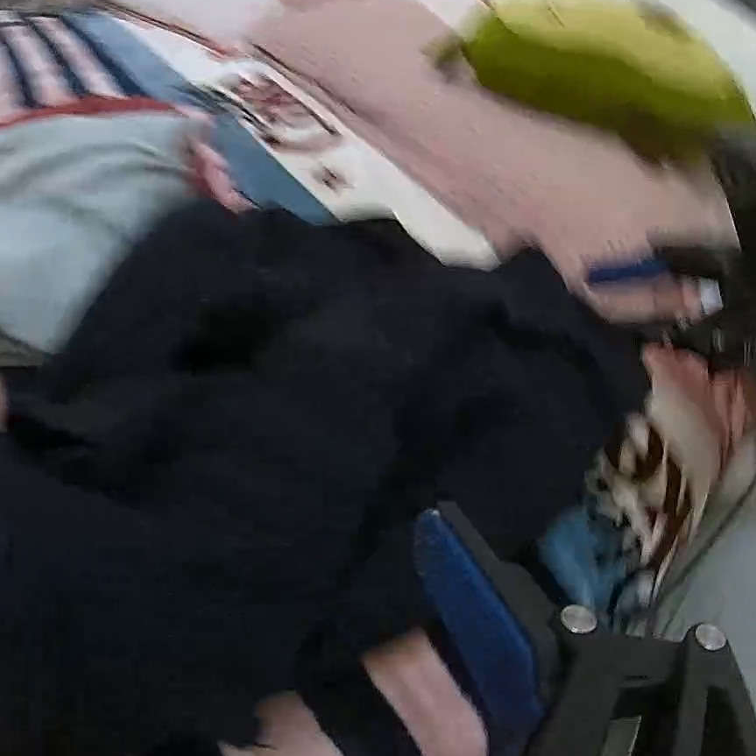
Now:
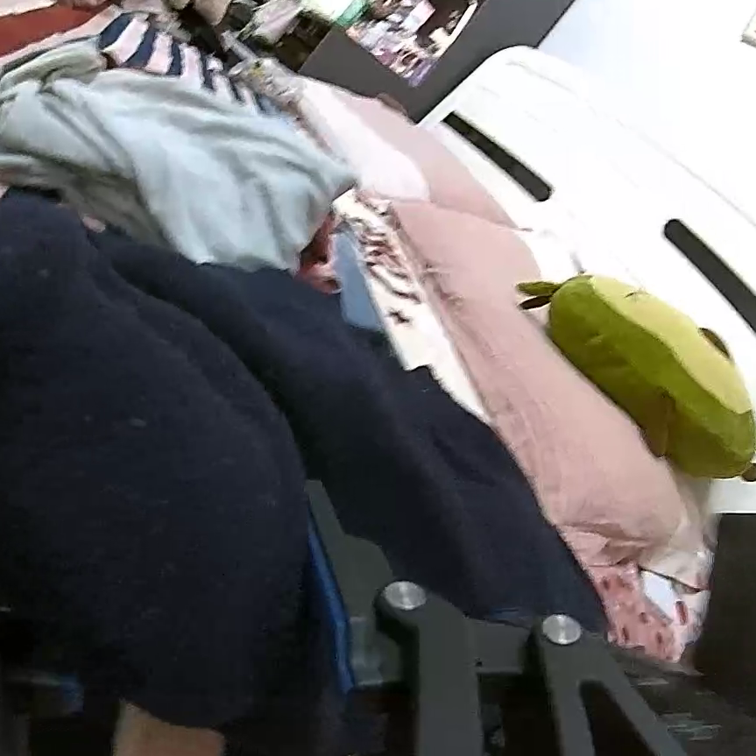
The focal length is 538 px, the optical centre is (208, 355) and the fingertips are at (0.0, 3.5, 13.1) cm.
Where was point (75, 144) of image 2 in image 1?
out of view
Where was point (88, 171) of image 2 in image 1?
out of view
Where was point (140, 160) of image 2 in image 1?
out of view
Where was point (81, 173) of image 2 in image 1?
out of view
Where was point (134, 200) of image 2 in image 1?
out of view
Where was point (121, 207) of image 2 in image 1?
out of view
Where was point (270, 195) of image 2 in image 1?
[115, 224]
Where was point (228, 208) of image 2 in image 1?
[91, 270]
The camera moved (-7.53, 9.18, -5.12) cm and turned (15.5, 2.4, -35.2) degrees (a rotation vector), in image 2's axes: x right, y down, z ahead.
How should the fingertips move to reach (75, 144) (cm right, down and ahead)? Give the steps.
Match in image 1: out of view, so can't triangulate
Estimated depth: about 31.2 cm
Right of the camera: about -8.3 cm
Down from the camera: about -13.3 cm
From the fingertips = (right, down, depth) - fingertips = (-8.3, -13.3, 31.2) - (0.0, 3.5, 13.1) = (-8.3, -16.8, 18.1) cm
If I closed now, would that point be between the fingertips? no
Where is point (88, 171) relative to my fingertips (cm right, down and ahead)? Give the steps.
Match in image 1: out of view, so can't triangulate
Estimated depth: about 31.9 cm
Right of the camera: about -7.6 cm
Down from the camera: about -11.6 cm
From the fingertips = (right, down, depth) - fingertips = (-7.6, -11.6, 31.9) - (0.0, 3.5, 13.1) = (-7.6, -15.1, 18.8) cm
If I closed now, would that point be between the fingertips? no
